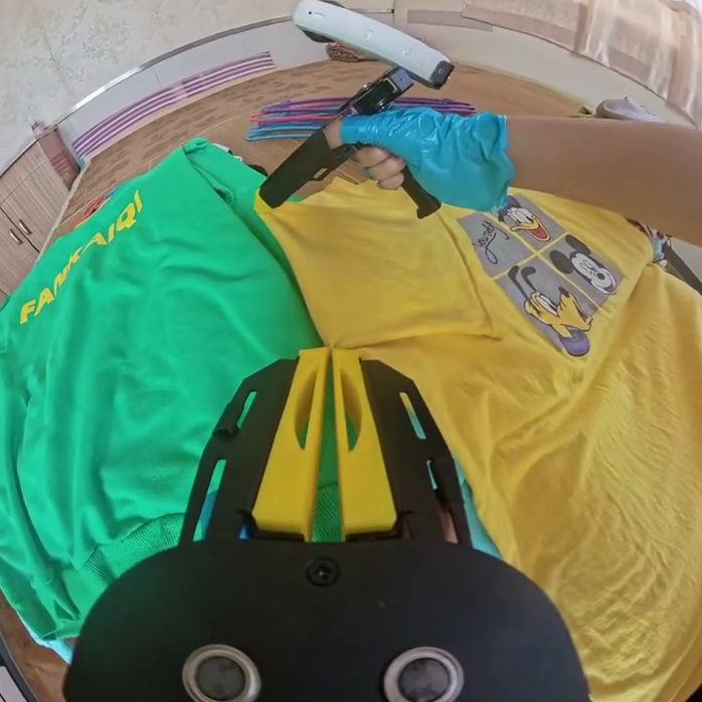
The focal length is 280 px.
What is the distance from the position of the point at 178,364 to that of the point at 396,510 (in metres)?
0.267

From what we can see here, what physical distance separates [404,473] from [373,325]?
0.181 metres

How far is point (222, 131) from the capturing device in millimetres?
757

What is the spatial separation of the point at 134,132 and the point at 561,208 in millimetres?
2368

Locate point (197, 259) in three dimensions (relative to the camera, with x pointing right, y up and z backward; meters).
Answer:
(-0.179, 0.107, -0.293)

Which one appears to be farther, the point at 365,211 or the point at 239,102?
the point at 239,102

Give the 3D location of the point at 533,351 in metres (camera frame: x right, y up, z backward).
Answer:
(0.187, -0.001, -0.258)

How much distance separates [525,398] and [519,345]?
2.23 inches

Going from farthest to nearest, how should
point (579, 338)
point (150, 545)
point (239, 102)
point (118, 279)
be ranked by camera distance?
point (239, 102) → point (118, 279) → point (579, 338) → point (150, 545)

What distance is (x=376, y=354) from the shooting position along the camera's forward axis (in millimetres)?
231

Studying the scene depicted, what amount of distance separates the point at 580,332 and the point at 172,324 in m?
0.459

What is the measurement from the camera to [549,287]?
299mm

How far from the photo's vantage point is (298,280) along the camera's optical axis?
26.9 centimetres

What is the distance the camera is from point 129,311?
30.6cm

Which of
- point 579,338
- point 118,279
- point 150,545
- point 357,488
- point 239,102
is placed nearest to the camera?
point 357,488

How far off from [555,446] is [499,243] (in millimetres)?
258

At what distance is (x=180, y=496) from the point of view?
0.648 ft

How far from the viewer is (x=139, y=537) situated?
0.186m

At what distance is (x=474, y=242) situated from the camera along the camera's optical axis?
0.333m

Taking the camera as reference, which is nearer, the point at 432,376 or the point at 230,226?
the point at 432,376

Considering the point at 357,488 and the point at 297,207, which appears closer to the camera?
the point at 357,488

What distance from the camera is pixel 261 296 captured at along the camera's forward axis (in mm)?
268

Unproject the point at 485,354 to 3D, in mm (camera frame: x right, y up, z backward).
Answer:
(128, -3, -255)
